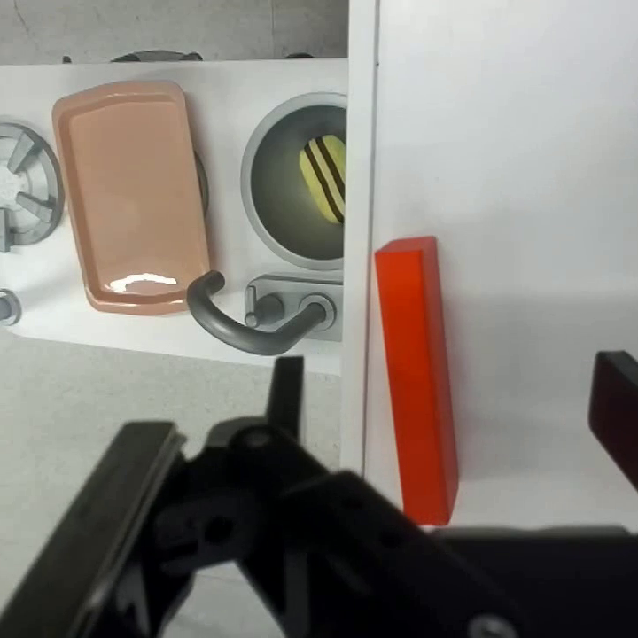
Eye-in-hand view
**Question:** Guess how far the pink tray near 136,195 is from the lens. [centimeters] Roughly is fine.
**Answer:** About 66 cm.

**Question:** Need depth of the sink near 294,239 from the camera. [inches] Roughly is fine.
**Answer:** About 25 in.

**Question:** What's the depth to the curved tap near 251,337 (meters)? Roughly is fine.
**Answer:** About 0.50 m.

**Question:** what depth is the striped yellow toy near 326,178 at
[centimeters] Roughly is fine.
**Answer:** About 64 cm.

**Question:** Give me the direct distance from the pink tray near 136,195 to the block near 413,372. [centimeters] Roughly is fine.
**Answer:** About 53 cm.

